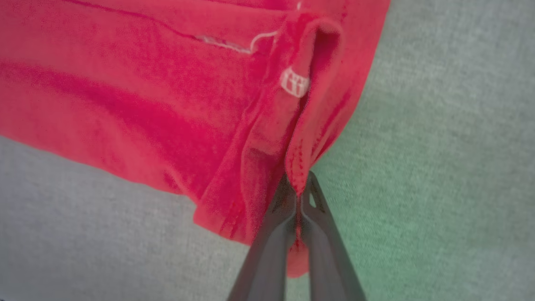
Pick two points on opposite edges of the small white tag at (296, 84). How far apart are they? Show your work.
Physical span ≈ 1.1 cm
Endpoints: (281, 74), (306, 90)
Span in pixels = √((306 − 281)² + (90 − 74)²) = 30 px
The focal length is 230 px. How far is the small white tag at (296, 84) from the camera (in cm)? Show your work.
Distance = focal length × physical span ÷ span in pixels = 230 × 1.1 ÷ 30 = 8.4 cm
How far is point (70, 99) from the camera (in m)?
0.10
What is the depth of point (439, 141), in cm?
9.7
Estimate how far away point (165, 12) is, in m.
0.09
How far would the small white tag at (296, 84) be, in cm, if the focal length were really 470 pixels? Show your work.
Distance = focal length × physical span ÷ span in pixels = 470 × 1.1 ÷ 30 = 17.2 cm
